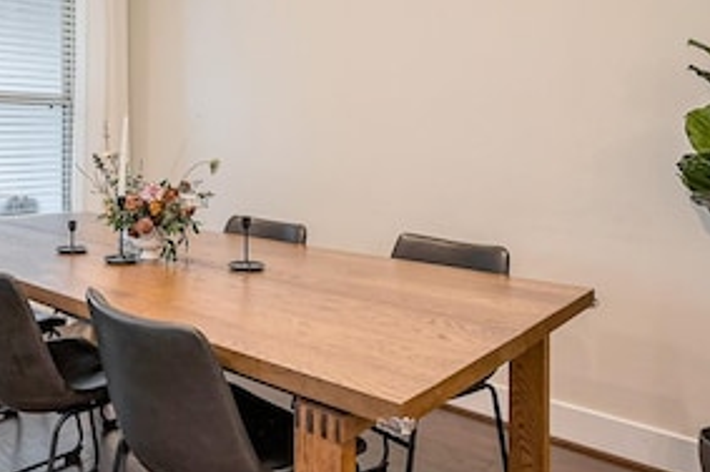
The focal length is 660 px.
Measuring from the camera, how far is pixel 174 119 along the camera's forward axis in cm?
418

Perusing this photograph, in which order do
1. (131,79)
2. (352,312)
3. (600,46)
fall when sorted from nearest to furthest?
(352,312)
(600,46)
(131,79)

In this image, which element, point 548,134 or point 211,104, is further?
point 211,104

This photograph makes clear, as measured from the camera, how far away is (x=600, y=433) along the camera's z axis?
2996 mm

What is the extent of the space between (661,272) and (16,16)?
11.6 ft

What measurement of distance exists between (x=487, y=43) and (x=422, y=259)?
1098 millimetres

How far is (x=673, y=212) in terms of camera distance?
2.74 meters

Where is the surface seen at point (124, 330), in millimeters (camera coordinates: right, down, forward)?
(-471, 191, 1312)

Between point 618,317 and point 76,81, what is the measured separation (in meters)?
3.18

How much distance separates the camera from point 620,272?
2877mm

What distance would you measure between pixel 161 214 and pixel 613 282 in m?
1.79

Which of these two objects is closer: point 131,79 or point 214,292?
point 214,292

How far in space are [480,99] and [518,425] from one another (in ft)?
4.67

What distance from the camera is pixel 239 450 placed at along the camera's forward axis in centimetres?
137

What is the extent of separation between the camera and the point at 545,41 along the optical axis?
287cm

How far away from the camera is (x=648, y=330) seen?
2.85 metres

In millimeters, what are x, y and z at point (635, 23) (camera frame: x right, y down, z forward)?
(1005, -814, 2705)

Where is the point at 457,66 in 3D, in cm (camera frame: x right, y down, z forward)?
(43, -77, 307)

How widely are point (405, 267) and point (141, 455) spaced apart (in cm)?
105

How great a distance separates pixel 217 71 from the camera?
3.88 metres

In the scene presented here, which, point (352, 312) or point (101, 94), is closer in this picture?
point (352, 312)

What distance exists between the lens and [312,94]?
11.5 ft

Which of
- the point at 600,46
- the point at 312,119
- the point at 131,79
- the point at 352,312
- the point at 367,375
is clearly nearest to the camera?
the point at 367,375
